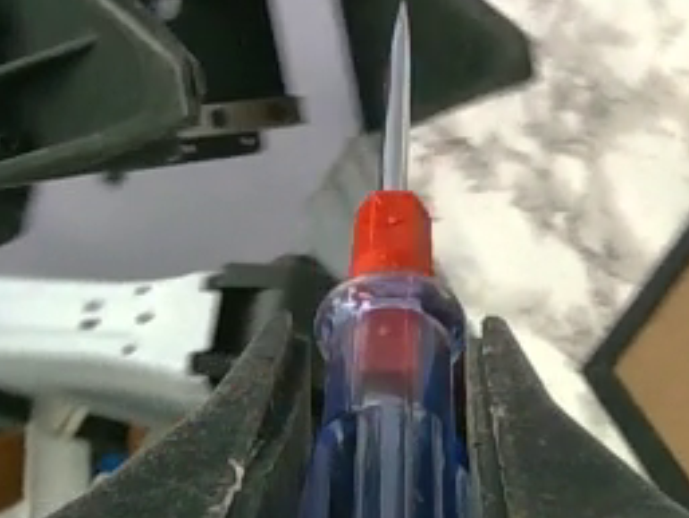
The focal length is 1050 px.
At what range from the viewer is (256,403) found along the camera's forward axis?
10.9 cm

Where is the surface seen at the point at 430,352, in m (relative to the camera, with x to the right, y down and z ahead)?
(0.011, 0.011, 0.129)

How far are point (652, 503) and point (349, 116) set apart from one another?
794 mm

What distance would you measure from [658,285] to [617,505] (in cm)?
43.1

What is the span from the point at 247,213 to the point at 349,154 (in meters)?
0.099

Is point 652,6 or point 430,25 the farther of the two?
point 652,6

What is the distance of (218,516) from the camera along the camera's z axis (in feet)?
0.269

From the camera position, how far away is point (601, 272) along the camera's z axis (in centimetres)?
55.0

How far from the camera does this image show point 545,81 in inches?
25.83

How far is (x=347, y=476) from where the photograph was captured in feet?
0.364

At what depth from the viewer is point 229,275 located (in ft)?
1.910

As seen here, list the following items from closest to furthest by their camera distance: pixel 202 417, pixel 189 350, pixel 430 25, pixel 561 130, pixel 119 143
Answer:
pixel 202 417 < pixel 119 143 < pixel 430 25 < pixel 189 350 < pixel 561 130

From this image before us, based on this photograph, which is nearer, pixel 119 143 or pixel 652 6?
pixel 119 143

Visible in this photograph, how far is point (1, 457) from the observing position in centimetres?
246.0

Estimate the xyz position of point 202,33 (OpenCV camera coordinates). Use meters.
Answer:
(-0.042, -0.067, 0.316)

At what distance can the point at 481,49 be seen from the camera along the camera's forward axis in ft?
0.897

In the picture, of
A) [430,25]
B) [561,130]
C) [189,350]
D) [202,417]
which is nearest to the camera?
[202,417]

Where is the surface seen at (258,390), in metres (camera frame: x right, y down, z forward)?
(-0.009, 0.014, 0.113)

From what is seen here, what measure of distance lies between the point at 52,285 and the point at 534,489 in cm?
54.1

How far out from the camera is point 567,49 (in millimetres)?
646

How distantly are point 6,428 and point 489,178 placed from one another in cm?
234.6

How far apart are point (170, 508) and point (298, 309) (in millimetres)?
479

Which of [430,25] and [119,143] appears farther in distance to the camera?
[430,25]
